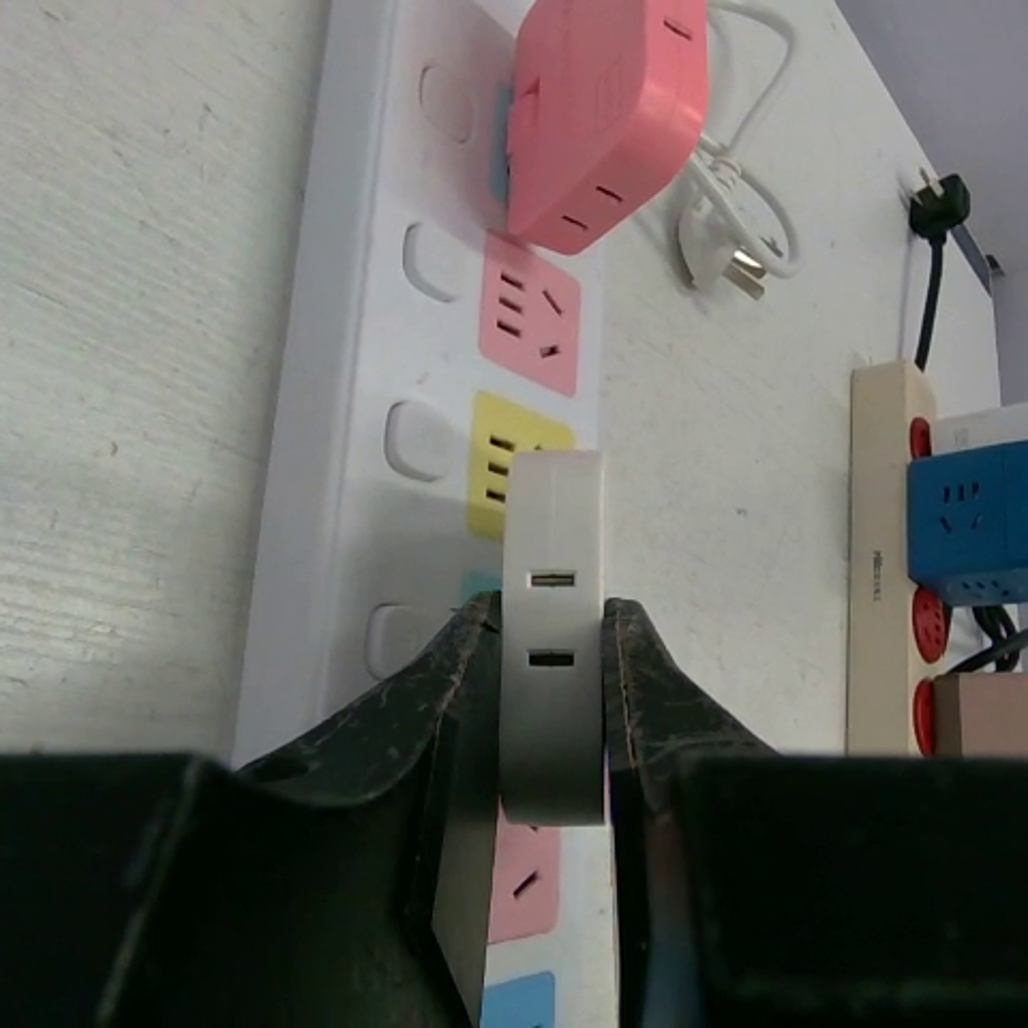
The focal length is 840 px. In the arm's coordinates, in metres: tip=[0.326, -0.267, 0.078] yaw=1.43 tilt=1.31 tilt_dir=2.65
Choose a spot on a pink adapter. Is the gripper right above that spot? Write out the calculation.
Pink adapter: at (611, 73)
Where the gripper would land: (433, 630)
Offset right in the image ~ 0.001 m
Offset up in the image ~ 0.109 m
Image right, in the arm's axes = (cos(yaw), sin(yaw)) = (cos(1.43), sin(1.43)) = (0.140, 0.990)
Image up, in the arm's axes = (-sin(yaw), cos(yaw)) = (-0.990, 0.140)
Move = offset right * image right + offset up * image up = 0.001 * (0.140, 0.990) + 0.109 * (-0.990, 0.140) = (-0.108, 0.016) m
Target = tip + move = (0.326, -0.267) + (-0.108, 0.016) = (0.218, -0.251) m
Distance to move = sqrt((-0.108)**2 + 0.016**2) = 0.109 m
Lined up (within 0.02 m)? 0.109 >= 0.02, so no
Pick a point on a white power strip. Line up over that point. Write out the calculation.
White power strip: at (386, 380)
Where the gripper would land: (433, 630)
Offset right in the image ~ -0.017 m
Offset up in the image ~ 0.047 m
Image right, in the arm's axes = (cos(yaw), sin(yaw)) = (cos(1.43), sin(1.43)) = (0.140, 0.990)
Image up, in the arm's axes = (-sin(yaw), cos(yaw)) = (-0.990, 0.140)
Move = offset right * image right + offset up * image up = -0.017 * (0.140, 0.990) + 0.047 * (-0.990, 0.140) = (-0.049, -0.010) m
Target = tip + move = (0.326, -0.267) + (-0.049, -0.010) = (0.277, -0.277) m
Distance to move = sqrt((-0.049)**2 + (-0.010)**2) = 0.050 m
Lined up before the move (within 0.02 m)? 0.050 >= 0.02, so no
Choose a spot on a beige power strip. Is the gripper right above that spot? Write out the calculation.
Beige power strip: at (892, 395)
Where the gripper would land: (433, 630)
Offset right in the image ~ 0.292 m
Offset up in the image ~ 0.147 m
Image right, in the arm's axes = (cos(yaw), sin(yaw)) = (cos(1.43), sin(1.43)) = (0.140, 0.990)
Image up, in the arm's axes = (-sin(yaw), cos(yaw)) = (-0.990, 0.140)
Move = offset right * image right + offset up * image up = 0.292 * (0.140, 0.990) + 0.147 * (-0.990, 0.140) = (-0.105, 0.310) m
Target = tip + move = (0.326, -0.267) + (-0.105, 0.310) = (0.221, 0.043) m
Distance to move = sqrt((-0.105)**2 + 0.310**2) = 0.327 m
Lined up (within 0.02 m)? 0.327 >= 0.02, so no
